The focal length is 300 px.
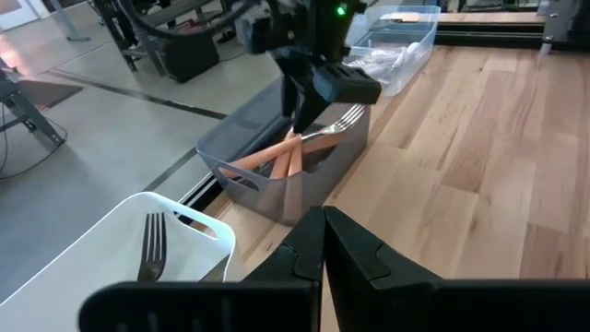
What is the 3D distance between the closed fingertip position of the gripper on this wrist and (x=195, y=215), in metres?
0.181

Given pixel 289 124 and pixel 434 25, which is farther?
pixel 434 25

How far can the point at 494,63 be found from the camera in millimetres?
503

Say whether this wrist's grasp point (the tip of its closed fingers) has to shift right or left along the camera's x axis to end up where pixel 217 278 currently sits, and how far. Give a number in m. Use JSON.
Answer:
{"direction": "left", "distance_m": 0.077}

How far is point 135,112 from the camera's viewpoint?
259.6 centimetres

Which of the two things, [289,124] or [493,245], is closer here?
[493,245]

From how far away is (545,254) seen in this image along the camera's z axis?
0.256 m

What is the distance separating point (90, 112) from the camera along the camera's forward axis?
2.775 meters

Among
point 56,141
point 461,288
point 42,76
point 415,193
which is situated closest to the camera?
point 461,288

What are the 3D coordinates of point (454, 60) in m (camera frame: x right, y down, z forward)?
(0.283, -0.195, 0.535)

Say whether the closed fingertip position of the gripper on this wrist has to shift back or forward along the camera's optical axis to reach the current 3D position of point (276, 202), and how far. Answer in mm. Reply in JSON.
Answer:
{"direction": "forward", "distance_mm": 191}

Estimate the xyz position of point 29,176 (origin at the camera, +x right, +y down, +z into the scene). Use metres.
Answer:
(-1.905, 0.057, 2.101)

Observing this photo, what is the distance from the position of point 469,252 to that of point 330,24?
242 mm

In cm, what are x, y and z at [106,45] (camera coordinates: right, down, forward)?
(-273.9, -176.7, 425.1)

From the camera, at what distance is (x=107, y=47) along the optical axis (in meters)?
4.164

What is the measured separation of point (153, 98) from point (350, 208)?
287.0 centimetres

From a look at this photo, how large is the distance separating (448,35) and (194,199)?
0.562 m

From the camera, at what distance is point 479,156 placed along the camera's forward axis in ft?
1.161

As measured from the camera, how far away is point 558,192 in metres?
0.298

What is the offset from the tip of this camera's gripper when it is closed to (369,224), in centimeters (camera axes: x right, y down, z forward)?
(6.5, 3.9, 20.2)

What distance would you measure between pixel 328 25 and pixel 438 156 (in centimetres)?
21.0

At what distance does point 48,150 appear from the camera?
92.00 inches

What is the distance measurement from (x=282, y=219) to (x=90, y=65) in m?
4.562

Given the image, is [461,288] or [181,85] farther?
[181,85]

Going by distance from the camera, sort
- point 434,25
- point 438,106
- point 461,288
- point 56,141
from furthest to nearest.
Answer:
point 56,141 → point 434,25 → point 438,106 → point 461,288

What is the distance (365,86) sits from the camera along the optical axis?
24.9 cm

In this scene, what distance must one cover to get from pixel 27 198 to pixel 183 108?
1.209 meters
